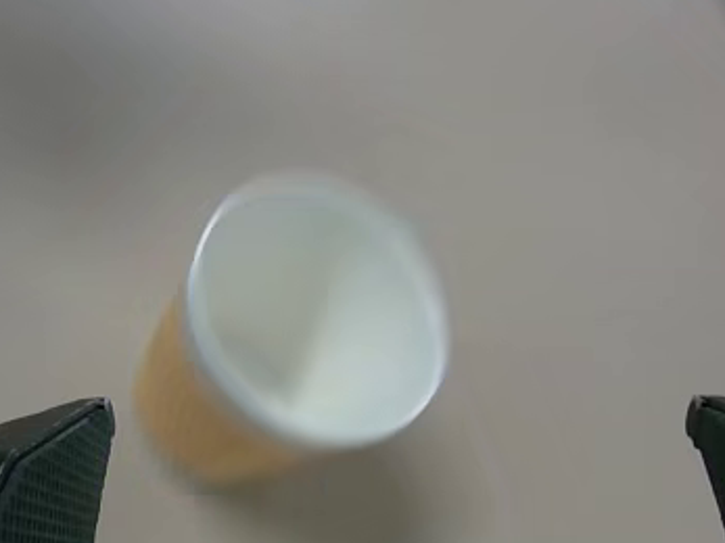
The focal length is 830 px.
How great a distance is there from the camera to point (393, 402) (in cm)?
22.7

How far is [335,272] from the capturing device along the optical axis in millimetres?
247

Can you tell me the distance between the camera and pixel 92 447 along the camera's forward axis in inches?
3.68

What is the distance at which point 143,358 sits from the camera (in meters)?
0.259

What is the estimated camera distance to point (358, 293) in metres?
0.248

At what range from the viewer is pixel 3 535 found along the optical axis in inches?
2.64
